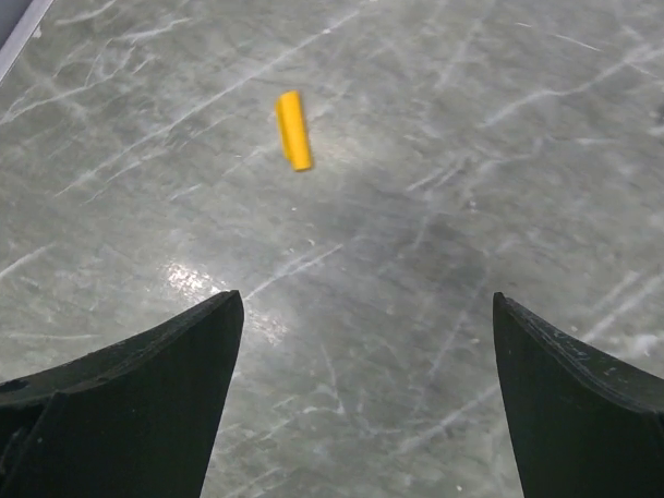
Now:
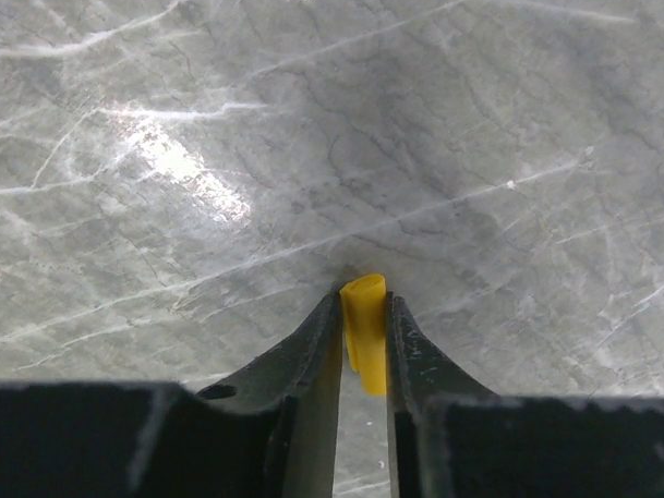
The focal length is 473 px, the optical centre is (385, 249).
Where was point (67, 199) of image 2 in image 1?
[101, 90]
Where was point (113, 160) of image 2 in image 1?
[122, 63]
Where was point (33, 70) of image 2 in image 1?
[82, 26]
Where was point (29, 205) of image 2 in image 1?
[84, 97]
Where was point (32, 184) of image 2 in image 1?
[84, 85]
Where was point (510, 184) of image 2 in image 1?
[327, 31]
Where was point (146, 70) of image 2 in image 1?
[131, 14]
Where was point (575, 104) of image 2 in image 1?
out of view
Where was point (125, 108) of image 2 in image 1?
[125, 35]
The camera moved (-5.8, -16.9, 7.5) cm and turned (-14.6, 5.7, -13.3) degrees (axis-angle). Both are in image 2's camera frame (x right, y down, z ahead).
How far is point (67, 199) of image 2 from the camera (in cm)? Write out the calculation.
In image 1: (101, 90)
Lens distortion: small
Corrected for the turn = (101, 90) rotated by (14.6, -5.7, 13.3) degrees = (51, -165)
Parallax in y = -165 - 199 = -364 px
Pixels from centre = -165 - 249 = -414 px
Depth = (focal length * move down - pixels from centre * move ahead) / parallax = (473 * (-16.9) - (-414) * 7.5) / (-364) = (-7993.7 - (-3105)) / (-364) = -4888.7 / (-364) = 13.4 cm
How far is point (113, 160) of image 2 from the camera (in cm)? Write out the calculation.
In image 1: (122, 63)
Lens distortion: small
Corrected for the turn = (122, 63) rotated by (14.6, -5.7, 13.3) degrees = (82, -195)
Parallax in y = -195 - 160 = -355 px
Pixels from centre = -195 - 249 = -444 px
Depth = (focal length * move down - pixels from centre * move ahead) / parallax = (473 * (-16.9) - (-444) * 7.5) / (-355) = (-7993.7 - (-3330)) / (-355) = -4663.7 / (-355) = 13.1 cm
